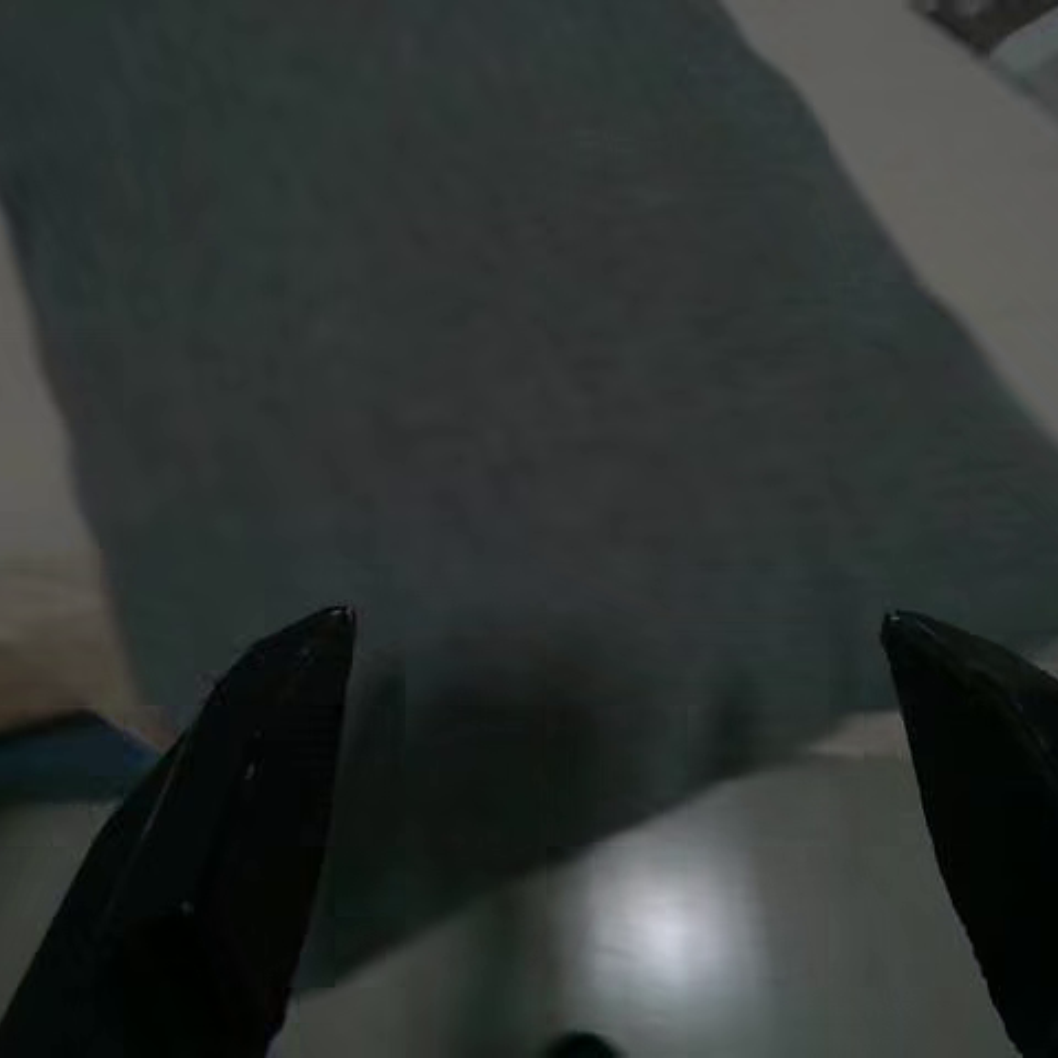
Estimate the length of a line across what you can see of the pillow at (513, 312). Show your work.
Actual size: about 22.7 cm
Endpoints: (85, 509), (840, 163)
Size in pixels = sqrt((840 - 85)^2 + (509 - 163)^2) = 831 px
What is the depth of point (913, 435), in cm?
22.2
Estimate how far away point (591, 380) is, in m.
0.21
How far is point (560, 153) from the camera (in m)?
0.24
